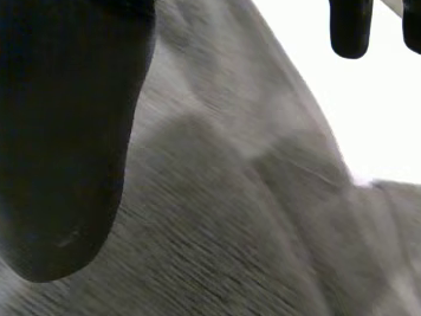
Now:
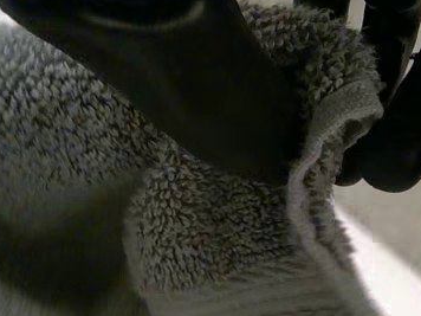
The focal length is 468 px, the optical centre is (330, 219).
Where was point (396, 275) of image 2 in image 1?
out of view
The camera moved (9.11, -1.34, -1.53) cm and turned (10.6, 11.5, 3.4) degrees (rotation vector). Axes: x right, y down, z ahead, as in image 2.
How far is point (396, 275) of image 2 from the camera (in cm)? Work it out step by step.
In image 1: out of view, so can't triangulate
Depth by eye ≈ 61.8 cm
